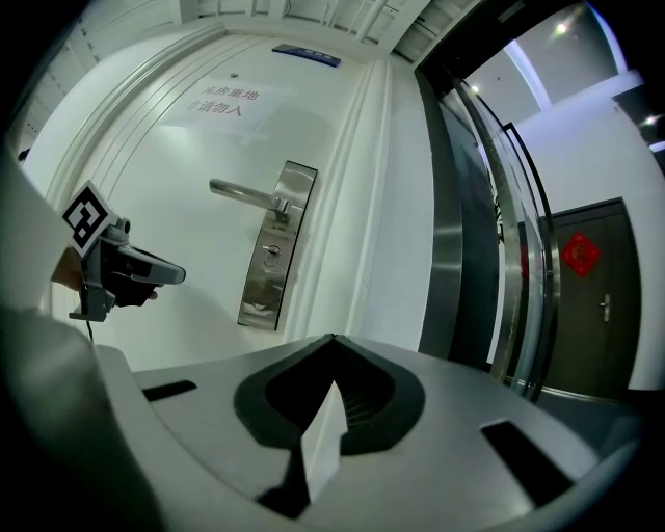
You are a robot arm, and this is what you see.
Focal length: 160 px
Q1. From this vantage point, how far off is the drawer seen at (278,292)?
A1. no drawer in this image

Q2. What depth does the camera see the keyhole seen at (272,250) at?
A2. about 26.5 centimeters

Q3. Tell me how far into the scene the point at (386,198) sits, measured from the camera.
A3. about 31.7 centimeters

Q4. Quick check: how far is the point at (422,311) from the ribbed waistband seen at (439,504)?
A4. ribbed waistband not visible

